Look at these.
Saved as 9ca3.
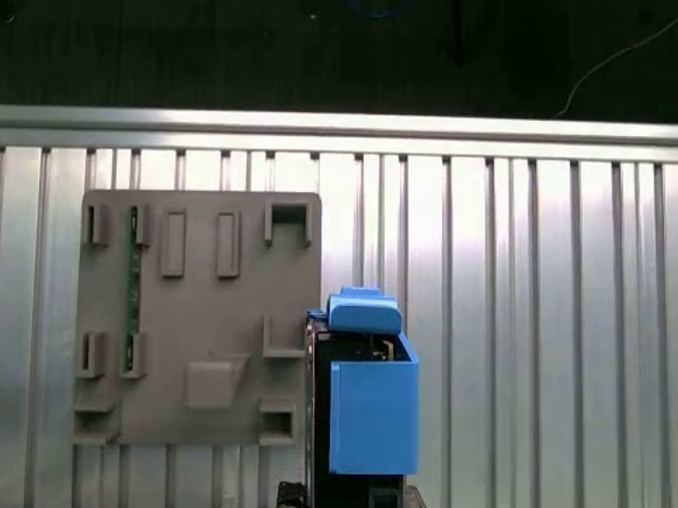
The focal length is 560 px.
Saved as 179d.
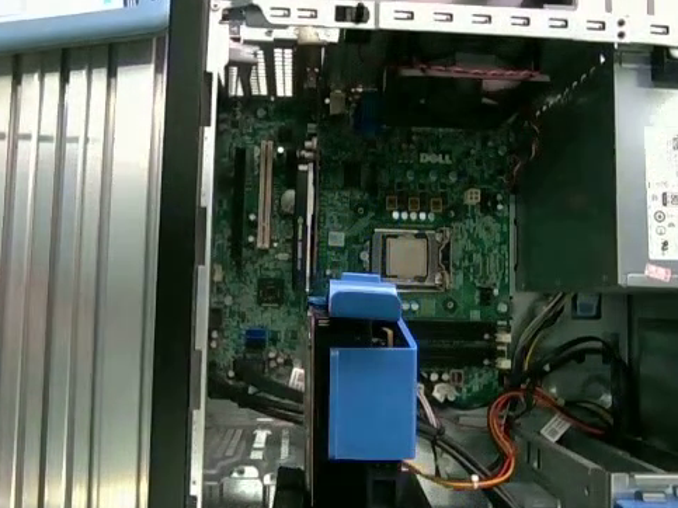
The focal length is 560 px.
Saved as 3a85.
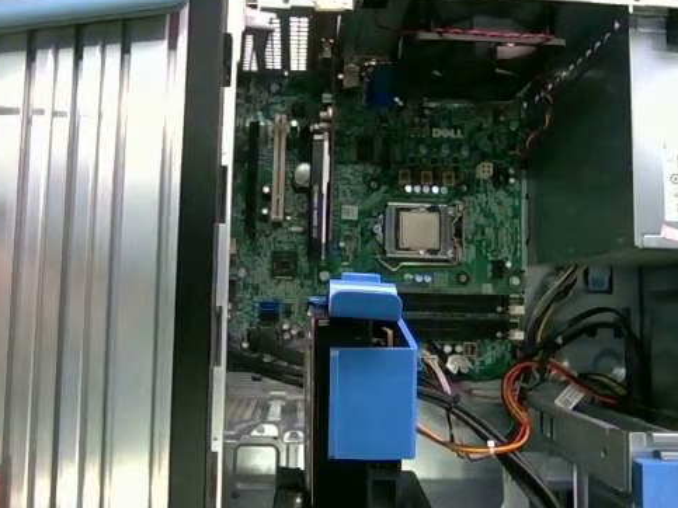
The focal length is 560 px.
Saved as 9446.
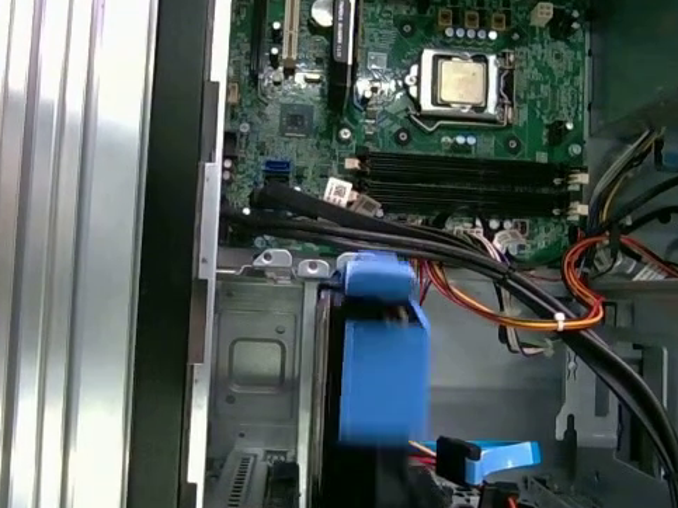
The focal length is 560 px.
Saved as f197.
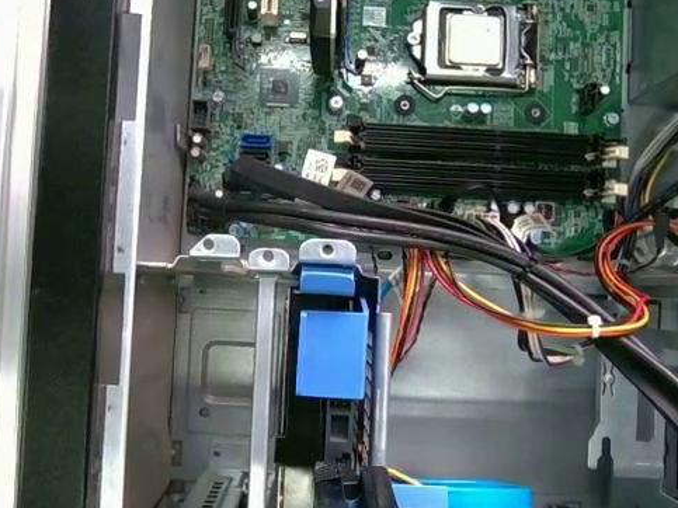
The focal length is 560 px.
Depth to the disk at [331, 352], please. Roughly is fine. 0.17 m
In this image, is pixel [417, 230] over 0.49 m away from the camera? No
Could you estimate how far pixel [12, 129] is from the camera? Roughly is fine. 0.33 m
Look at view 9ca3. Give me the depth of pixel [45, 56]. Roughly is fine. 1.28 m
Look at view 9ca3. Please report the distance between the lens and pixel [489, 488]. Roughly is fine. 0.48 m
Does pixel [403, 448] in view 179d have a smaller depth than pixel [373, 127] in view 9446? Yes
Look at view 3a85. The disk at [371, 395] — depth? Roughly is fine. 0.12 m
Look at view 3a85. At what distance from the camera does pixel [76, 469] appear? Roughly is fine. 0.44 m
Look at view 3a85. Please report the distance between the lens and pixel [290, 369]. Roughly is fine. 0.38 m
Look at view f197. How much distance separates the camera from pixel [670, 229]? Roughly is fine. 0.31 m
